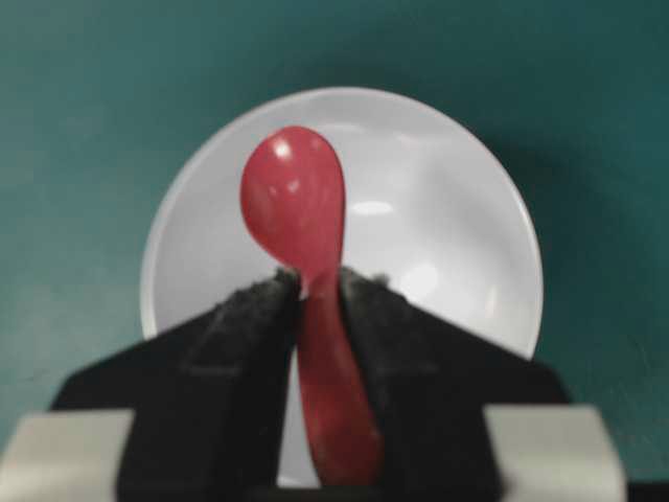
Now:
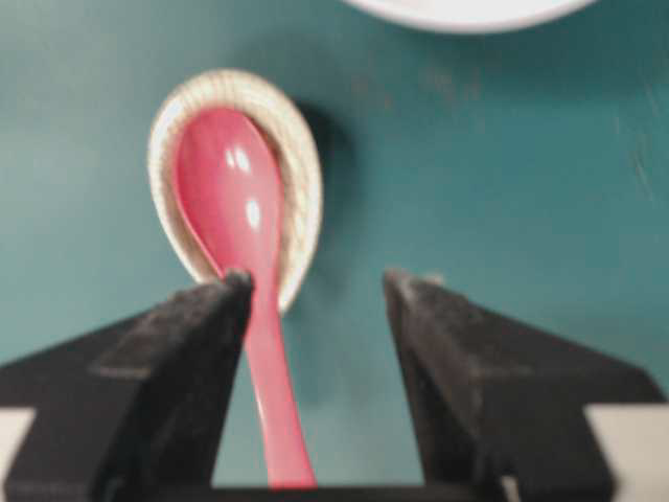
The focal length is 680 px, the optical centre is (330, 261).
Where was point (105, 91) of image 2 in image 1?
out of view
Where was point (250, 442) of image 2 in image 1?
out of view
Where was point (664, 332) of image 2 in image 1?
out of view
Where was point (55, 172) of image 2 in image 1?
out of view
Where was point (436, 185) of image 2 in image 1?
out of view
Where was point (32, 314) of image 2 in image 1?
out of view
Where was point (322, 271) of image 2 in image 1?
out of view
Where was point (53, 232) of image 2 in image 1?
out of view
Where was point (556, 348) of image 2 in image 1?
on the gripper
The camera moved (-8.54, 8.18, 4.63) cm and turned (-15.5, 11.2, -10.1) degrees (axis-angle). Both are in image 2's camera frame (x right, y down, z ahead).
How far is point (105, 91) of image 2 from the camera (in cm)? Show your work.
Same point in image 1: out of view, so can't triangulate
Depth by eye ≈ 26.8 cm
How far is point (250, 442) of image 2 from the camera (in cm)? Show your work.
Same point in image 1: out of view, so can't triangulate
Depth by eye ≈ 28.1 cm
